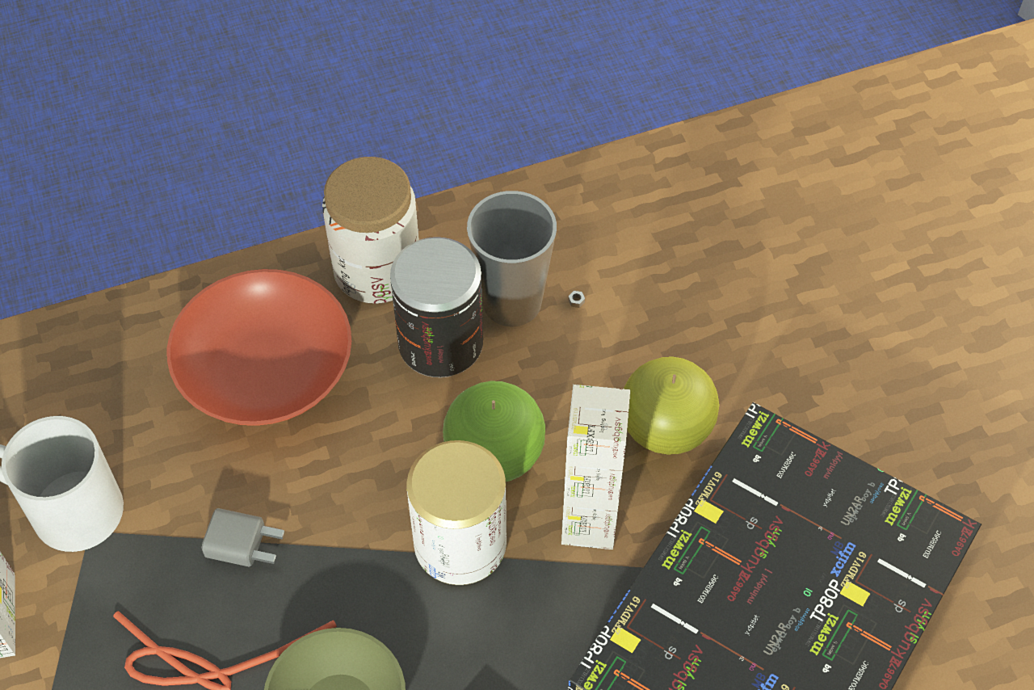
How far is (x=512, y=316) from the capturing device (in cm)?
136.2

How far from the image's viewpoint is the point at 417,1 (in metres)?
2.51

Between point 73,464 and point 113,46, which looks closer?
point 73,464

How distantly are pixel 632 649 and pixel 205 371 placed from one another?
0.44 meters

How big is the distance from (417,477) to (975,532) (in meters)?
0.43

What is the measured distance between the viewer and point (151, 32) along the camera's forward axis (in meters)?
2.48

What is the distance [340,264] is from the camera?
135.5 centimetres

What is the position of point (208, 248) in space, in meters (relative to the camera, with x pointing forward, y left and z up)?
(2.253, 0.441, 0.138)

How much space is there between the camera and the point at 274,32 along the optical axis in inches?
97.55

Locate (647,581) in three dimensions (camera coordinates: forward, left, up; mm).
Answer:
(1195, -99, -179)

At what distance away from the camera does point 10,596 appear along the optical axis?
1229mm

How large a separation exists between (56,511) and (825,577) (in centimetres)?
58.9

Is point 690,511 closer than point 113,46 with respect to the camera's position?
Yes

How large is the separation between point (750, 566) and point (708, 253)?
335mm

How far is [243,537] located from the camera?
1244 mm

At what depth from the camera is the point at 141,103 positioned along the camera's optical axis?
2.40 meters
